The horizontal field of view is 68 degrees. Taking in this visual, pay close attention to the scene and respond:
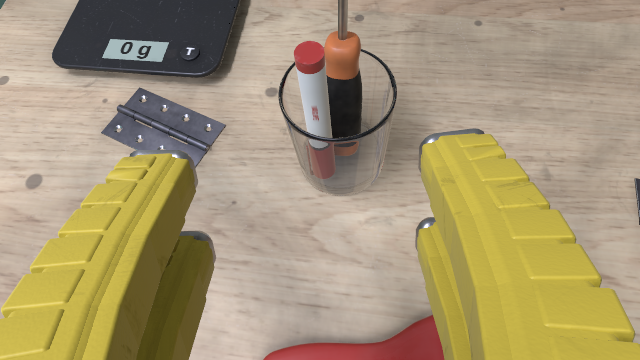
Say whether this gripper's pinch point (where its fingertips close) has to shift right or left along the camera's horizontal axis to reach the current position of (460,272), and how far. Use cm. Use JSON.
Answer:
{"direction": "right", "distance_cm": 3.2}

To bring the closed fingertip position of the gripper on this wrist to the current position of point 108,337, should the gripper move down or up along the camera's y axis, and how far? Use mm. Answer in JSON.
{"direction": "down", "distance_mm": 17}

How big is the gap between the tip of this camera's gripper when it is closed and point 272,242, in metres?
0.227

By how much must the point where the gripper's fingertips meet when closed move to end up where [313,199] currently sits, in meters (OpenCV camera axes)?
(-0.002, 0.006, 0.236)

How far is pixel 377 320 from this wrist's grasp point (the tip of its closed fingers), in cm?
21.3

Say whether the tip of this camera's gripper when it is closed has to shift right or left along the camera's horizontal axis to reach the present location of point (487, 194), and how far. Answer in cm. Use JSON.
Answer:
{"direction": "right", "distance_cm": 4.1}

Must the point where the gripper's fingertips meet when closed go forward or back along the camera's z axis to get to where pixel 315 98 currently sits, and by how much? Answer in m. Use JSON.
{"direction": "forward", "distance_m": 0.138}

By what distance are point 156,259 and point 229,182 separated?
290mm

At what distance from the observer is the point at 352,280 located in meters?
0.349

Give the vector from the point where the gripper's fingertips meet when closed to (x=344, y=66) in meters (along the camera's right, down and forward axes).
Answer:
(0.019, -0.085, 0.167)

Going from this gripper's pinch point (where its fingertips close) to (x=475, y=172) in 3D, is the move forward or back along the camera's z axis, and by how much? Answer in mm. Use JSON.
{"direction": "back", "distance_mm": 31}

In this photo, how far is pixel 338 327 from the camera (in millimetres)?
334

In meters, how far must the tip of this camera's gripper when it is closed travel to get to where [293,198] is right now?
0.238

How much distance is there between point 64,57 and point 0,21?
126 mm

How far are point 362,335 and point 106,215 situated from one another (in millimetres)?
256

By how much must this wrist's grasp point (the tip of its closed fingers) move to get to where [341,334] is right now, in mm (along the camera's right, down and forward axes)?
(18, 99, 186)

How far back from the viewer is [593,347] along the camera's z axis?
0.069m

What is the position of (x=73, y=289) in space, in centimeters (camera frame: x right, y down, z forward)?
(-4.7, 2.1, 8.9)

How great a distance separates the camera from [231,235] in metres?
0.373

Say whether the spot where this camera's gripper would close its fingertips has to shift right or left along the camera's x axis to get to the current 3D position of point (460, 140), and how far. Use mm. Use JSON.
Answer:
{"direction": "right", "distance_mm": 42}
